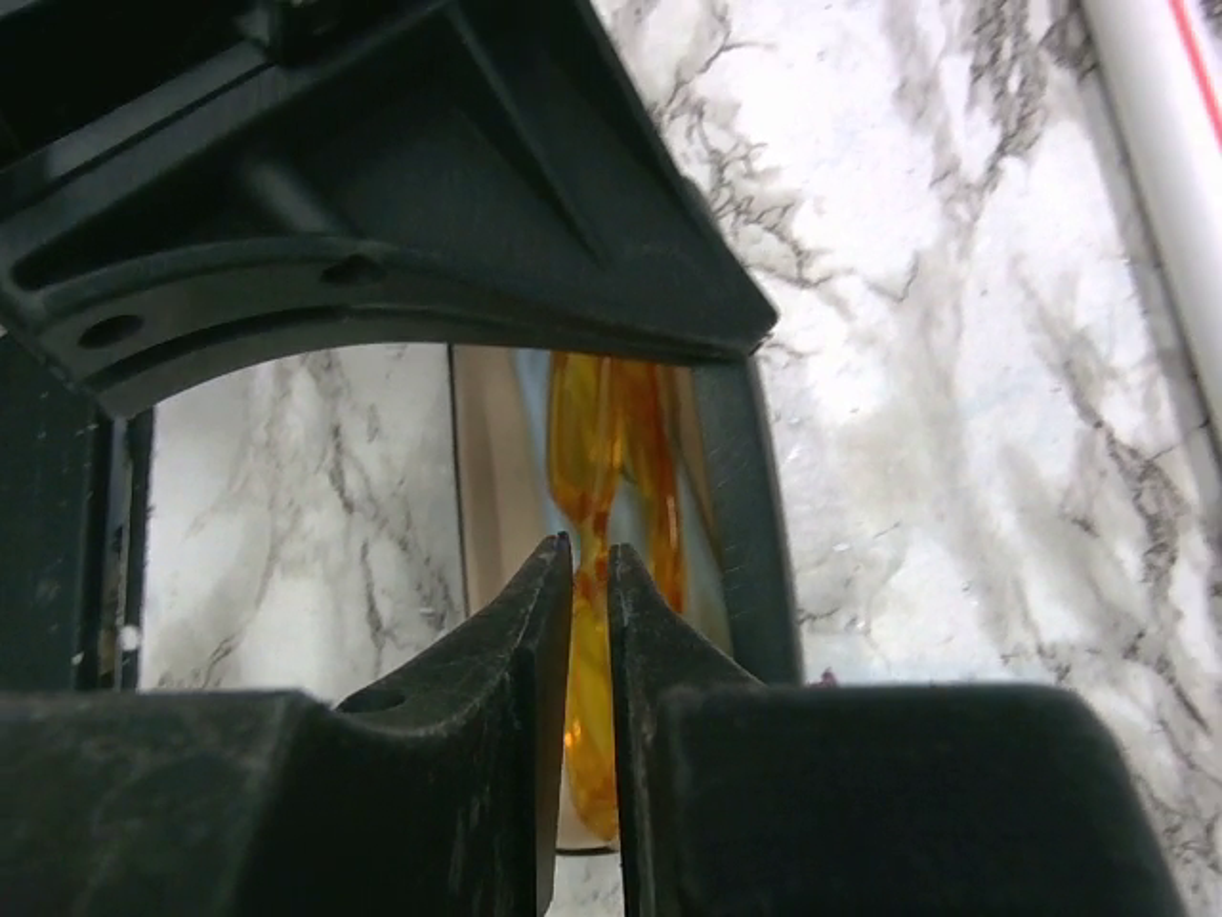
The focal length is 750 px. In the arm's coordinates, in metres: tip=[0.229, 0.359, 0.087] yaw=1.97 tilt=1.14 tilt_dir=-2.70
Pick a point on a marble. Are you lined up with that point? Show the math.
Marble: pixel (999, 467)
Going straight down, the gripper lands at: (624, 597)
Error right in the image ≈ 0.110 m
Error up in the image ≈ 0.034 m
Image right, in the arm's axes = (cos(yaw), sin(yaw)) = (cos(1.97), sin(1.97)) = (-0.389, 0.921)
Image up, in the arm's axes = (-sin(yaw), cos(yaw)) = (-0.921, -0.389)
Move = error right × image right + error up × image up = 0.110 × (-0.389, 0.921) + 0.034 × (-0.921, -0.389) = (-0.074, 0.088) m
Goal = tip + move = (0.229, 0.359) + (-0.074, 0.088) = (0.155, 0.447) m
Length of the move = √((-0.074)² + 0.088²) = 0.115 m
Lined up (within 0.02 m)? 0.115 ≥ 0.02, so no
